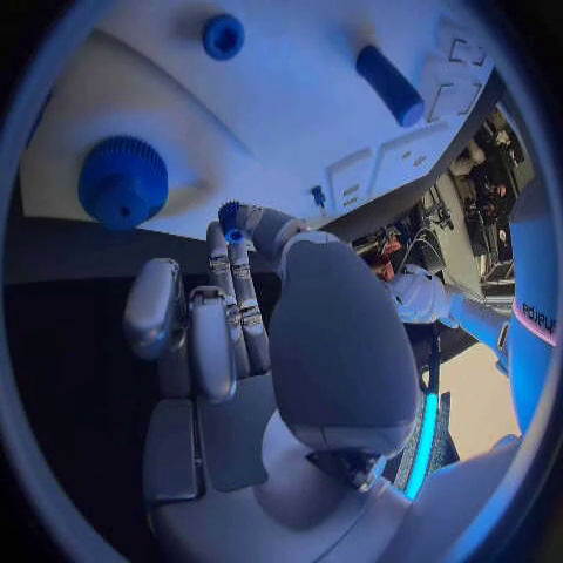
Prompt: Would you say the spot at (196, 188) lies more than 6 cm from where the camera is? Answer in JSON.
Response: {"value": true}

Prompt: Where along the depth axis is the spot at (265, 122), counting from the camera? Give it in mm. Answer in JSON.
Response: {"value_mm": 76}

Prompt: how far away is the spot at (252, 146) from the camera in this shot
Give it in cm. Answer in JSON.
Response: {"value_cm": 9.1}

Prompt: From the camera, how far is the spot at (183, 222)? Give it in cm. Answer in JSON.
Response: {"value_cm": 14.0}

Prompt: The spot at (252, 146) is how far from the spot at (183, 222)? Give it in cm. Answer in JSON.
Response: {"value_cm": 9.6}

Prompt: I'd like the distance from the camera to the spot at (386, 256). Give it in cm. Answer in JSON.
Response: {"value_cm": 141.5}

